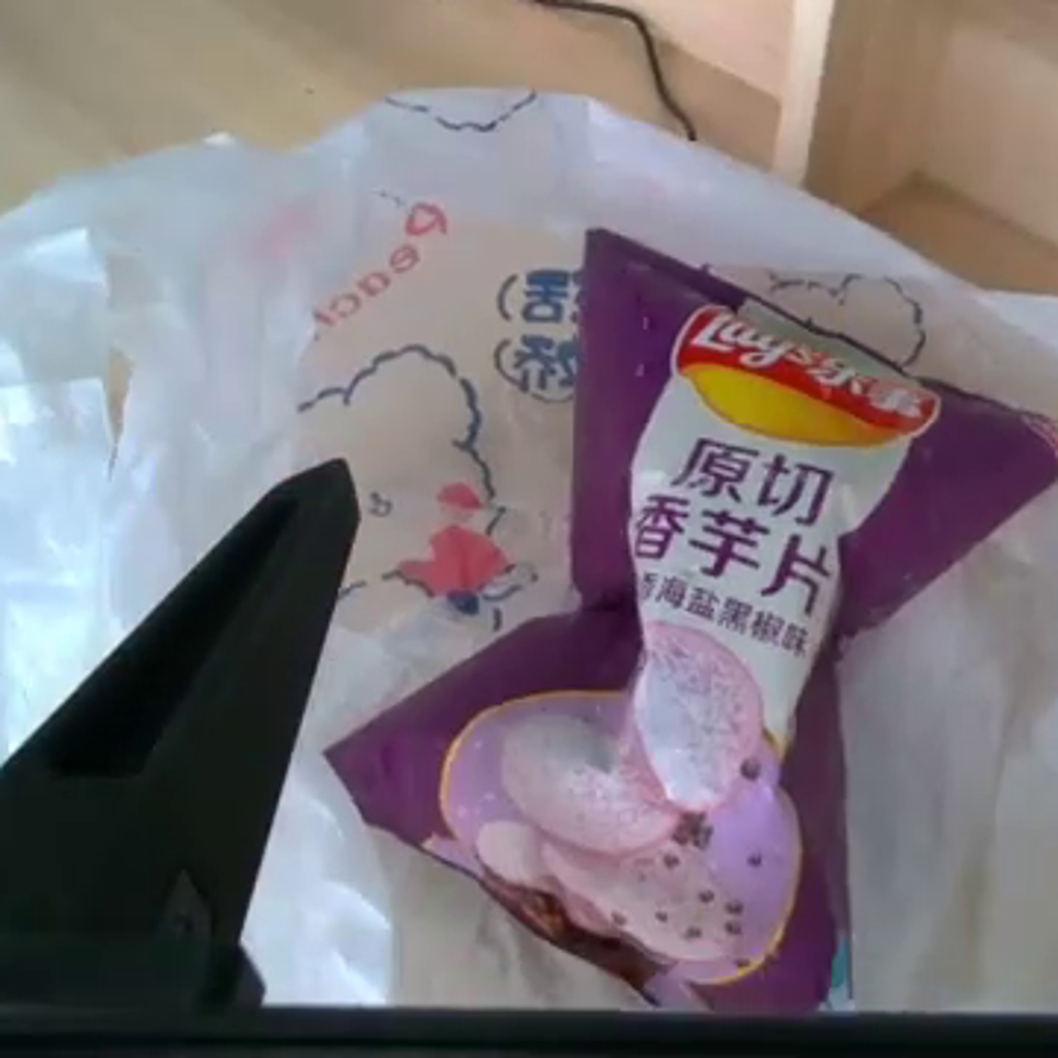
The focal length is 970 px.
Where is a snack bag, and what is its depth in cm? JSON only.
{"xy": [612, 765], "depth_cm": 21.5}
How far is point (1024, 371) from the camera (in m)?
0.295
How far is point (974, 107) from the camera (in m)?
0.435
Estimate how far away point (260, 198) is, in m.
0.238
